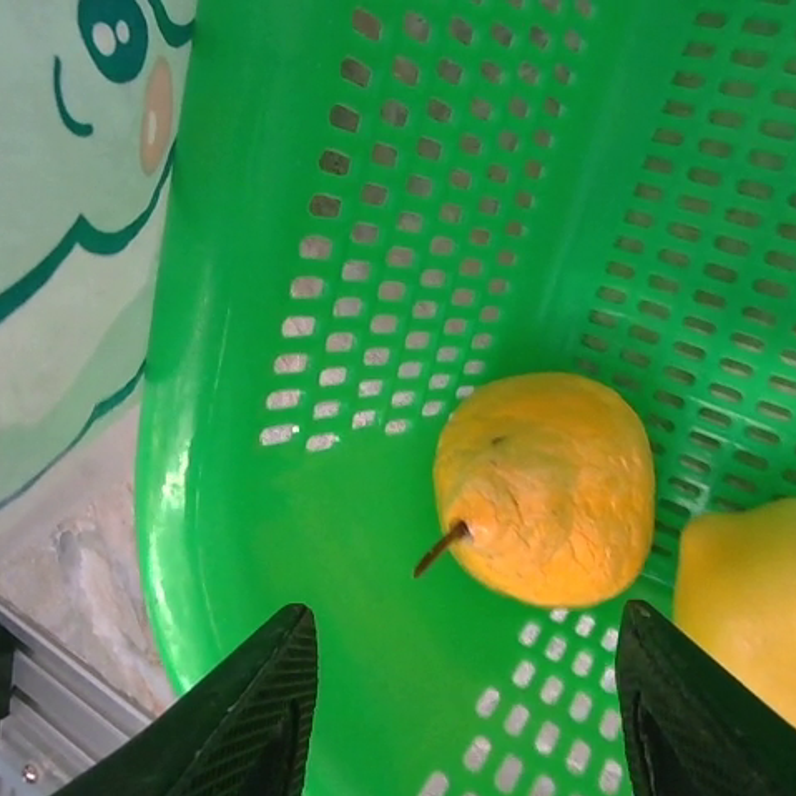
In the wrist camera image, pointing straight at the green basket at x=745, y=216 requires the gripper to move up.
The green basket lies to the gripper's right.
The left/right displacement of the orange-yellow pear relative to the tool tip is 1.7 centimetres right.
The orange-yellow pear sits 13.4 centimetres from the camera.
